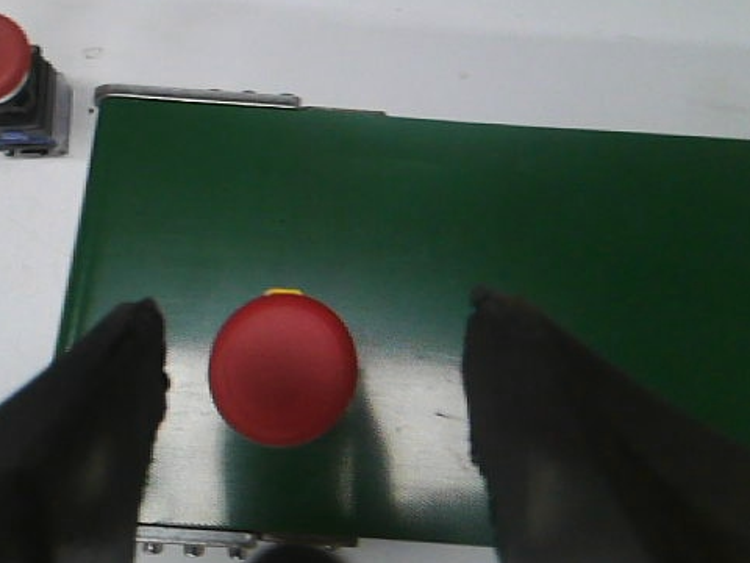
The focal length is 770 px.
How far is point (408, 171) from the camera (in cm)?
29.0
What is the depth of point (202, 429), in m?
0.264
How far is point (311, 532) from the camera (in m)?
0.254
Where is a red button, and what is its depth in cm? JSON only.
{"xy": [285, 351], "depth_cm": 18.4}
